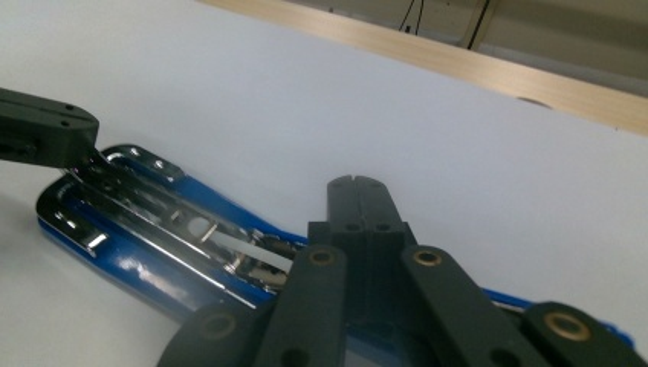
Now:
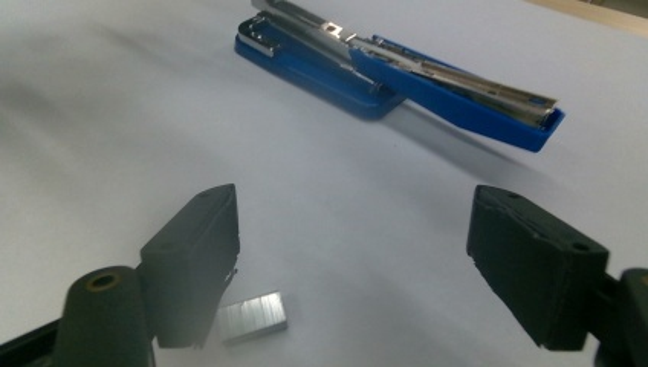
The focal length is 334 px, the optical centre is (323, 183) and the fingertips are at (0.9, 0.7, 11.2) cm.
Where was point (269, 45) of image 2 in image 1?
[87, 238]
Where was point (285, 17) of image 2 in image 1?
[105, 192]
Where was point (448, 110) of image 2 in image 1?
out of view
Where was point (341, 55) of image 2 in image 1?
[202, 259]
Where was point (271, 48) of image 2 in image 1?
[90, 245]
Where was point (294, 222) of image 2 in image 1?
out of view
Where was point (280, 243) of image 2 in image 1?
out of view
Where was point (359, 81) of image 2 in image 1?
[236, 302]
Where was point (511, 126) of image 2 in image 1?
out of view
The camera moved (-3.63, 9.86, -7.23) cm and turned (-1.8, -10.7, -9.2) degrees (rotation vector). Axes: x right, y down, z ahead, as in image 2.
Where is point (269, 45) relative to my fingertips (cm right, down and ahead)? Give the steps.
In image 1: (87, 238)
Lens distortion: small
Corrected for the turn = (87, 238) rotated by (1.8, 10.7, 9.2) degrees = (167, 193)
Shift in y = 193 − 45 = 148 px
Pixels from centre = 193 − 183 = 10 px
Depth = (focal length × move down − pixels from centre × move ahead) ÷ shift = (334 × 9.86 − 10 × (-7.23)) ÷ 148 = (3293.24 − (-72.3)) ÷ 148 = 3365.54 ÷ 148 = 22.7 cm
Right of the camera = (x − centre x) × depth ÷ focal length = (269 − 323) × 22.7 ÷ 334 = -3.7 cm
Down from the camera = (y − centre y) × depth ÷ focal length = (45 − 183) × 22.7 ÷ 334 = -9.4 cm
From the fingertips = (right, down, depth) − fingertips = (-3.7, -9.4, 22.7) − (0.9, 0.7, 11.2) = (-4.6, -10.1, 11.5) cm
Would the fingertips close on that exact spot? no
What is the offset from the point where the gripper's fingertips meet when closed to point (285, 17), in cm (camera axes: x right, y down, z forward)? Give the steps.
In image 1: (105, 192)
Lens distortion: small
Corrected for the turn = (105, 192) rotated by (1.8, 10.7, 9.2) degrees = (187, 154)
Shift in y = 154 − 17 = 137 px
Pixels from centre = 154 − 183 = -29 px
Depth = (focal length × move down − pixels from centre × move ahead) ÷ shift = (334 × 9.86 − (-29) × (-7.23)) ÷ 137 = (3293.24 − 209.67) ÷ 137 = 3083.57 ÷ 137 = 22.5 cm
Right of the camera = (x − centre x) × depth ÷ focal length = (285 − 323) × 22.5 ÷ 334 = -2.6 cm
Down from the camera = (y − centre y) × depth ÷ focal length = (17 − 183) × 22.5 ÷ 334 = -11.2 cm
From the fingertips = (right, down, depth) − fingertips = (-2.6, -11.2, 22.5) − (0.9, 0.7, 11.2) = (-3.5, -11.9, 11.3) cm
Would the fingertips close on that exact spot? no
